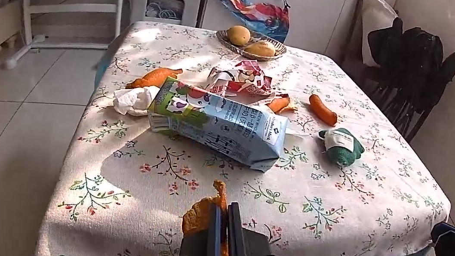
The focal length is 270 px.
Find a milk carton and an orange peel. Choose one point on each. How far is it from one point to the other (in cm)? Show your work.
Milk carton: pixel (221, 123), depth ≈ 22.4 cm
Orange peel: pixel (200, 218), depth ≈ 12.0 cm
Gap across the image ≈ 5.3 cm
Depth gap = 22.4 - 12.0 = 10.4 cm
Straight-line distance = √(gap across the image² + depth gap²) = √(5.3² + 10.4²) = 11.7 cm
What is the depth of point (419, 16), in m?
1.10
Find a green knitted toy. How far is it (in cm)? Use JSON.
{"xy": [341, 147], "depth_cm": 28.3}
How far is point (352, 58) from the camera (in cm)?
139.8
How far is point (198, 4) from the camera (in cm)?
122.7
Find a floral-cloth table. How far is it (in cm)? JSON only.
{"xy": [118, 209], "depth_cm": 18.3}
